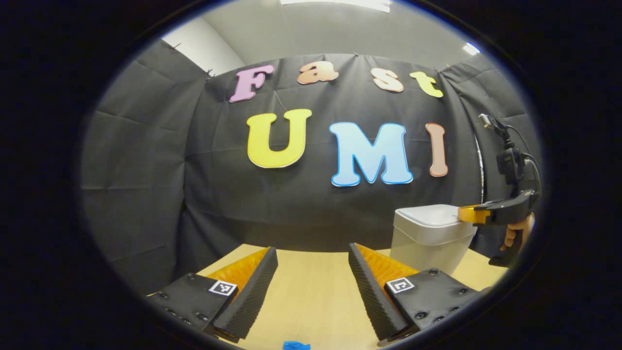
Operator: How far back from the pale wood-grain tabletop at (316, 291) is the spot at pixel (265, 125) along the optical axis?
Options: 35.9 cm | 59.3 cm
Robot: 35.9 cm
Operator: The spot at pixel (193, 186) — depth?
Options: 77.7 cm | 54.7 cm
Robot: 77.7 cm
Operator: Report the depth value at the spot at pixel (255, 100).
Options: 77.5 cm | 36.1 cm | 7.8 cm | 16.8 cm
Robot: 77.5 cm
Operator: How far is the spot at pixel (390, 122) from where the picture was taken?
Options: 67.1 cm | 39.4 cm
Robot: 67.1 cm
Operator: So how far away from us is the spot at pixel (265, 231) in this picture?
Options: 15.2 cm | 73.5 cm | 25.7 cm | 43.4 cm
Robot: 73.5 cm
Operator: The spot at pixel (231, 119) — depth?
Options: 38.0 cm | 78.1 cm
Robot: 78.1 cm
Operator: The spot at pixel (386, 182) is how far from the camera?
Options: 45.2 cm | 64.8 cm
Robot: 64.8 cm
